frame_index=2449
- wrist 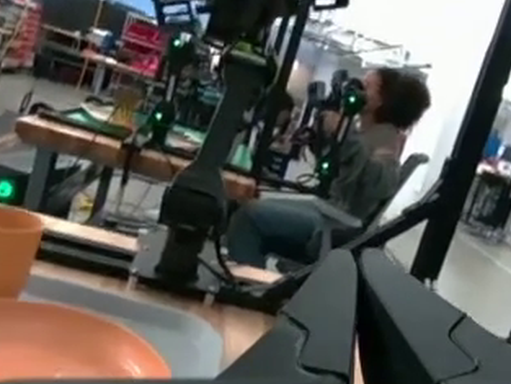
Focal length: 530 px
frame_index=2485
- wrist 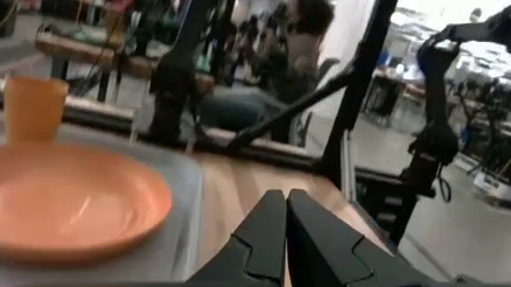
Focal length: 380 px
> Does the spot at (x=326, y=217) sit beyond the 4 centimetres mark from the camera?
yes
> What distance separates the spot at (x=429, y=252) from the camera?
The camera is 259.8 centimetres from the spot at (x=429, y=252).
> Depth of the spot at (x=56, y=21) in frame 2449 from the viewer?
It's roughly 536.6 centimetres from the lens.
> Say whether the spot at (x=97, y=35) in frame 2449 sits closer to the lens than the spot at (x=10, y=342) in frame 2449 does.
no
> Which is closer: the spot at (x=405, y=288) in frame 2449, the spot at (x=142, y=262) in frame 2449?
Closer: the spot at (x=405, y=288) in frame 2449
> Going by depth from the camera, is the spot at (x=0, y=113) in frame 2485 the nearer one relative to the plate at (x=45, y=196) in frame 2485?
no
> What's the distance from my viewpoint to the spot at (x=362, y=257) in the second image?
About 6.7 centimetres.
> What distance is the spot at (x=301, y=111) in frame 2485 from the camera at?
The spot at (x=301, y=111) in frame 2485 sits about 75.7 centimetres away.
